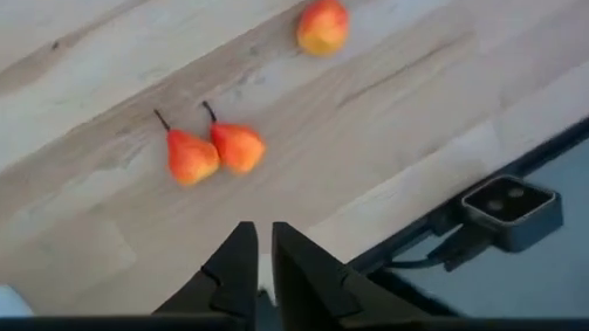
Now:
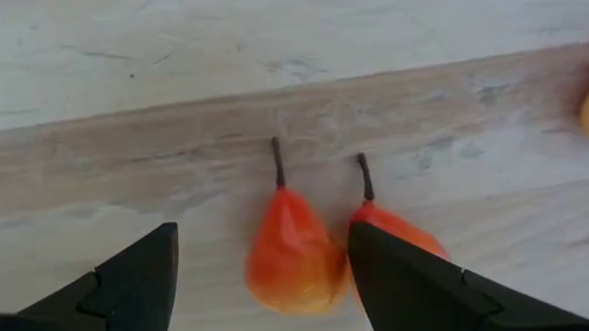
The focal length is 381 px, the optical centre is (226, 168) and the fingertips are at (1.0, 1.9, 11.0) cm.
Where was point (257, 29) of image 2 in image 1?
[129, 62]
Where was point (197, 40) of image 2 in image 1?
[103, 78]
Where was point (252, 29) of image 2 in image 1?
[127, 63]
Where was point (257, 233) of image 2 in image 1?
[169, 157]
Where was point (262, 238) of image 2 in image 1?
[171, 157]
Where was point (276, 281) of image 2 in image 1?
[185, 172]
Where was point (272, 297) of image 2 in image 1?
[183, 181]
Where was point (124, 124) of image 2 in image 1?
[84, 130]
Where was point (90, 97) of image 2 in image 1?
[64, 123]
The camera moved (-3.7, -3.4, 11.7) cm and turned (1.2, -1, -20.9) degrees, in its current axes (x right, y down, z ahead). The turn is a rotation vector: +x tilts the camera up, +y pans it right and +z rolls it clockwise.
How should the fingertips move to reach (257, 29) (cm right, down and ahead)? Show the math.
Same point in image 1: (129, 62)
Lens distortion: small
Corrected for the turn = (129, 62) rotated by (-1.2, 1, 20.9) degrees = (179, 45)
Parallax in x = 179 - 257 = -78 px
Pixels from centre = 179 - 226 = -47 px
Depth = (focal length * move right - pixels from centre * move ahead) / parallax = (381 * (-3.7) - (-47) * 11.7) / (-78) = (-1409.7 - (-549.9)) / (-78) = -859.8 / (-78) = 11.0 cm
Right of the camera = (x - centre x) * depth / focal length = (257 - 226) * 11.0 / 381 = 0.9 cm
Down from the camera = (y - centre y) * depth / focal length = (29 - 168) * 11.0 / 381 = -4.0 cm
From the fingertips = (right, down, depth) - fingertips = (0.9, -4.0, 11.0) - (1.0, 1.9, 11.0) = (-0.1, -5.9, 0.0) cm
Between the fingers? no
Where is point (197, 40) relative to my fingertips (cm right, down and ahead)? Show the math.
Same point in image 1: (103, 78)
Lens distortion: small
Corrected for the turn = (103, 78) rotated by (-1.2, 1, 20.9) degrees = (149, 50)
Parallax in x = 149 - 197 = -48 px
Pixels from centre = 149 - 226 = -77 px
Depth = (focal length * move right - pixels from centre * move ahead) / parallax = (381 * (-3.7) - (-77) * 11.7) / (-48) = (-1409.7 - (-900.9)) / (-48) = -508.8 / (-48) = 10.6 cm
Right of the camera = (x - centre x) * depth / focal length = (197 - 226) * 10.6 / 381 = -0.8 cm
Down from the camera = (y - centre y) * depth / focal length = (40 - 168) * 10.6 / 381 = -3.6 cm
From the fingertips = (right, down, depth) - fingertips = (-0.8, -3.6, 10.6) - (1.0, 1.9, 11.0) = (-1.8, -5.5, -0.4) cm
Between the fingers? no
